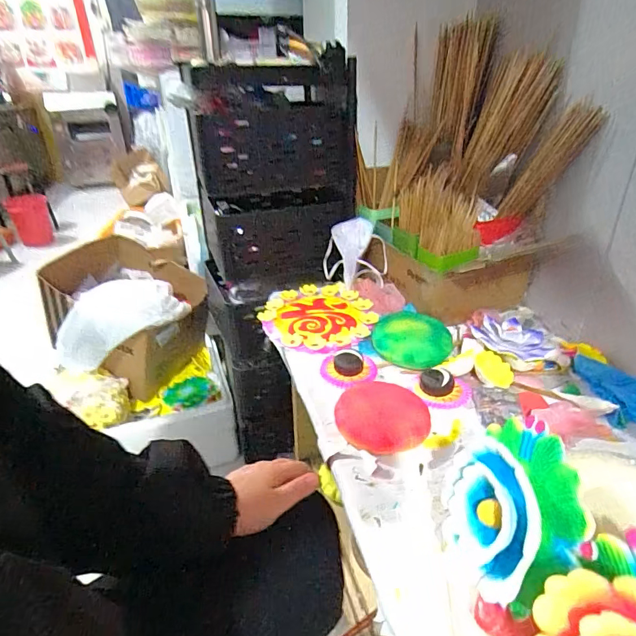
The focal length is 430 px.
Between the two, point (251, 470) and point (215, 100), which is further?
point (215, 100)

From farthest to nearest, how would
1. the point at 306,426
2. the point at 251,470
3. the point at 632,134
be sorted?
the point at 306,426, the point at 632,134, the point at 251,470

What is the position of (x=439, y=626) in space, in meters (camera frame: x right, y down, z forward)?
(0.093, 0.235, 0.328)

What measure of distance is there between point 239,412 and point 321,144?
0.60 meters

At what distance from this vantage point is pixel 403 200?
2.736ft

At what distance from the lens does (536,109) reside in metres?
0.67

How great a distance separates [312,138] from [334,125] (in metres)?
0.06

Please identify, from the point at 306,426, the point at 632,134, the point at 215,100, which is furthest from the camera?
the point at 306,426

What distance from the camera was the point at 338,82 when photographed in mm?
715

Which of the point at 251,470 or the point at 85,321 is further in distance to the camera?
the point at 85,321

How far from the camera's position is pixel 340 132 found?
786 millimetres

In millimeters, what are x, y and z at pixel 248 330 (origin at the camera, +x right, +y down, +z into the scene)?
(-139, 24, 864)

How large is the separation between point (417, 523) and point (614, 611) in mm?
208

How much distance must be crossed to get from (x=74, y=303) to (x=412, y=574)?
0.92 metres

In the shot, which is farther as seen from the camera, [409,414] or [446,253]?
[446,253]

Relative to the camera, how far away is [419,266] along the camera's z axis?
2.304ft

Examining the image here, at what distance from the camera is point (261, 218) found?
78.6cm

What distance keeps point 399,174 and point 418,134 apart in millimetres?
76

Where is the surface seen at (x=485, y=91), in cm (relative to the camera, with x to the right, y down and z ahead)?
(29.5, -39.8, 75.5)

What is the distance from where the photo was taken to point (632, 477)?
0.967 ft

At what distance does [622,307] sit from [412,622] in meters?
0.52

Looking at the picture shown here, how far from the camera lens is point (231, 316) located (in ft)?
2.81

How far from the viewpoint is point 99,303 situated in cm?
99.6
